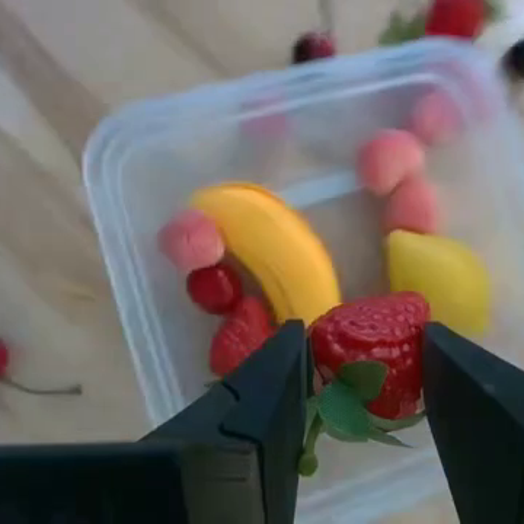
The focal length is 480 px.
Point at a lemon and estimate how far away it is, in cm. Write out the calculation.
Location: (437, 277)
Opposite edges: (386, 248), (490, 304)
Span in the image = sqrt((490 - 386)**2 + (304 - 248)**2) = 118 px
Physical span ~ 5.5 cm
Distance from the camera = focal length * physical span / span in the image = 480 * 5.5 / 118 = 22.4 cm
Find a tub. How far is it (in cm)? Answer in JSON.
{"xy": [144, 162], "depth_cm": 23.6}
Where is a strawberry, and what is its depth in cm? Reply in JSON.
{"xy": [368, 338], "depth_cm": 9.9}
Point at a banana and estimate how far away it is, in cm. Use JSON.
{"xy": [267, 248], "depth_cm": 20.8}
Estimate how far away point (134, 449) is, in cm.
3.5
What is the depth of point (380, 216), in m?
0.254
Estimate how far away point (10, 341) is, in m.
0.216
